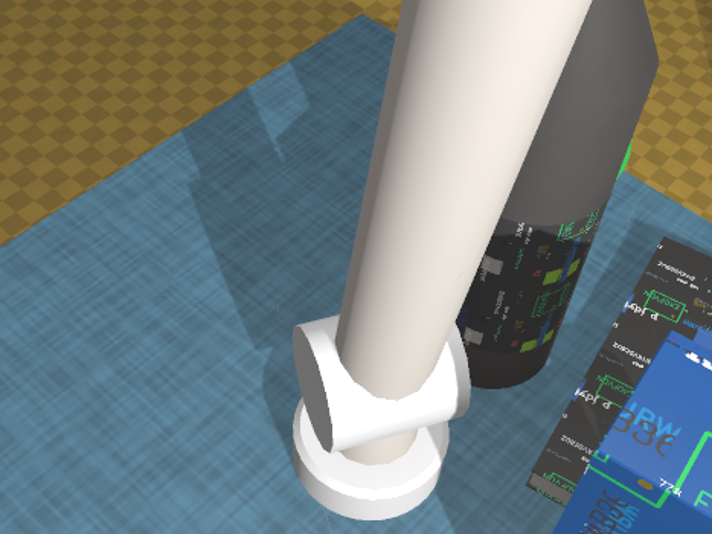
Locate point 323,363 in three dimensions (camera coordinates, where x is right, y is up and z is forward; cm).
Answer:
(-1.6, -4.8, 47.9)

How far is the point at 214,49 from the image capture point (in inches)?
85.76

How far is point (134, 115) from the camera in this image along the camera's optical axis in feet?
6.664

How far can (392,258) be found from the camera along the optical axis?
37.8cm

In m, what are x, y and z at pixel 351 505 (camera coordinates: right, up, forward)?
(-0.003, -0.134, 0.545)

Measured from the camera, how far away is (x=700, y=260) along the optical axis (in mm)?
678

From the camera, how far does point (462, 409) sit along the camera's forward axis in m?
0.509

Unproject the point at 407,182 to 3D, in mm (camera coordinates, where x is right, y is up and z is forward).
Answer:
(18, 29, 337)

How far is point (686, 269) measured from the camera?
672 mm

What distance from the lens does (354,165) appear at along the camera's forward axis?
74.5cm

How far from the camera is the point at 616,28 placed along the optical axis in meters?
0.434

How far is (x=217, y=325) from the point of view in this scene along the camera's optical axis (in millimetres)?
643
